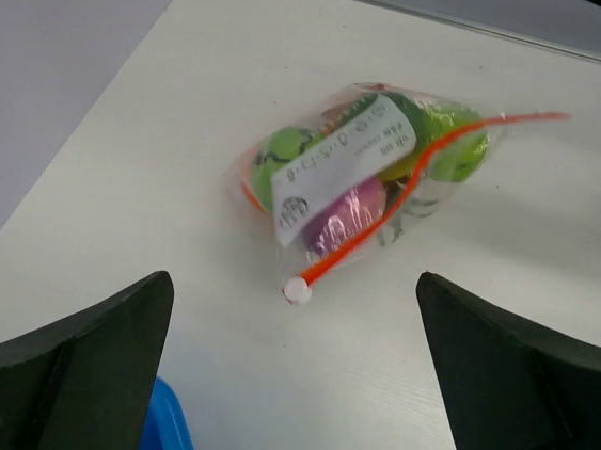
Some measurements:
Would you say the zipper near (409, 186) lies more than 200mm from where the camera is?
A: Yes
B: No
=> A
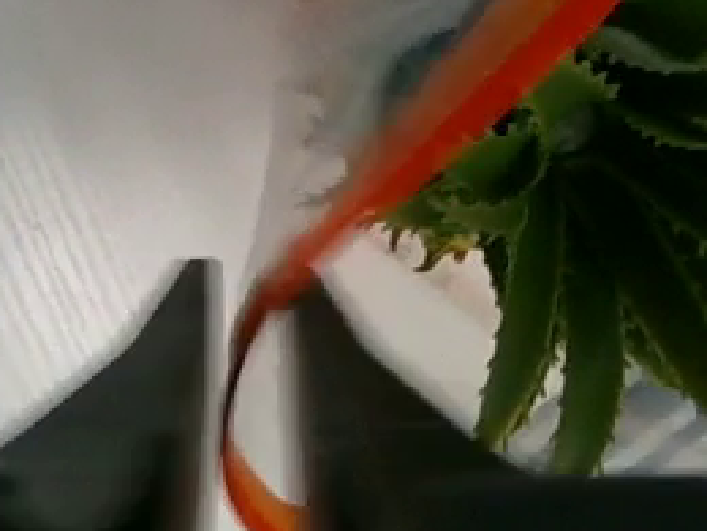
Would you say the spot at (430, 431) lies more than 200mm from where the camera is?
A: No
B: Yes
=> A
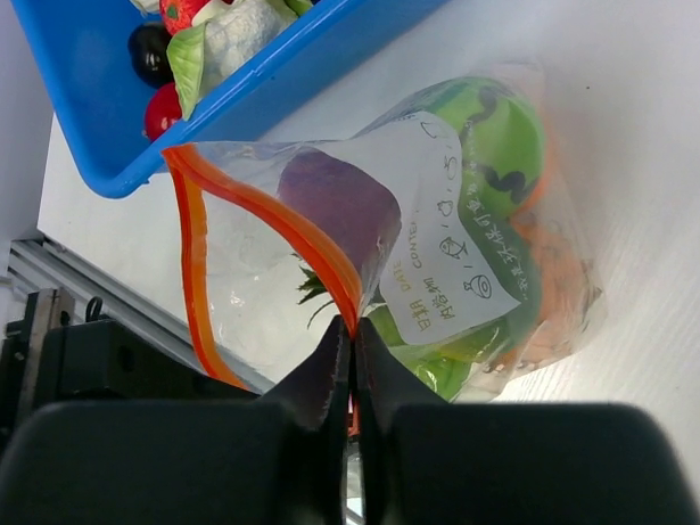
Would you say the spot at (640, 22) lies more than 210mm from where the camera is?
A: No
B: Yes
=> B
